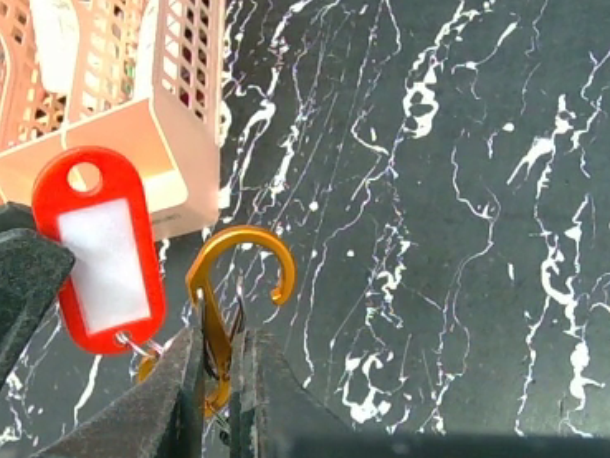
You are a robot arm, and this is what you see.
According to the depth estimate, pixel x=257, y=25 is 56.1 centimetres from the camera.
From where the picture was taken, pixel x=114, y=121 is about 47.1 centimetres away.
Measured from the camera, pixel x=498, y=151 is 41.4 centimetres away.
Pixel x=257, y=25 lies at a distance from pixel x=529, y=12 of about 22.3 centimetres.
